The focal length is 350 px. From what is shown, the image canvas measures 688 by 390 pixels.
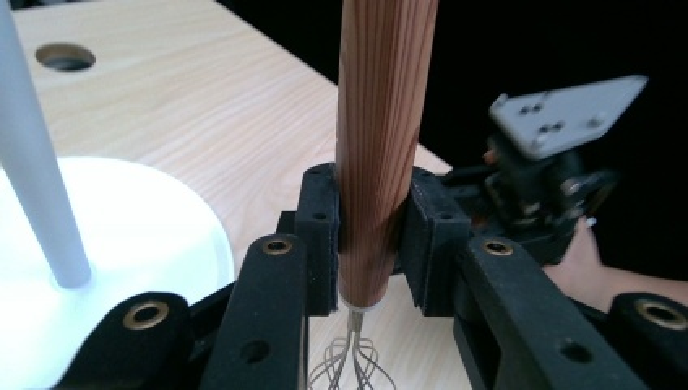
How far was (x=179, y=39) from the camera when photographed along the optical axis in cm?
45.1

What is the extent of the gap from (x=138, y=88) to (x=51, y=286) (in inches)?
9.05

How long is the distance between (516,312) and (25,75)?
174 millimetres

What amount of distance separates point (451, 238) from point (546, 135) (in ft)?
0.447

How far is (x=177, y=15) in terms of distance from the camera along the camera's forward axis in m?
0.484

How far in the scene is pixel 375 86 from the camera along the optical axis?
7.7 centimetres

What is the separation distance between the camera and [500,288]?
6.3 centimetres

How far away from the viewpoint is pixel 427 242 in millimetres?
82

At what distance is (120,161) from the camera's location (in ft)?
0.977

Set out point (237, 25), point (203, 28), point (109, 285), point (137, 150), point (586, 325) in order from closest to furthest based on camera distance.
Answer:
point (586, 325) → point (109, 285) → point (137, 150) → point (203, 28) → point (237, 25)

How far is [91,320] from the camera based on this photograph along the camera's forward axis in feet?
0.732

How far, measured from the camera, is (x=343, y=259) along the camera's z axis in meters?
0.108

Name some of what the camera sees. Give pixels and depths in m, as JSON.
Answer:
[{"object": "brown wooden handle", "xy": [382, 138], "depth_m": 0.083}]

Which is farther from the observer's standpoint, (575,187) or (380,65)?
(575,187)

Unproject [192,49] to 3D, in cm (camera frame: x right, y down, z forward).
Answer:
(-19.4, -18.7, 44.9)

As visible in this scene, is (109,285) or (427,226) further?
(109,285)

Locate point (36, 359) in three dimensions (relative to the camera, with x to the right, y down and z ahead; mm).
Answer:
(-177, 95, 202)

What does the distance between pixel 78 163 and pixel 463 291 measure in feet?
1.054
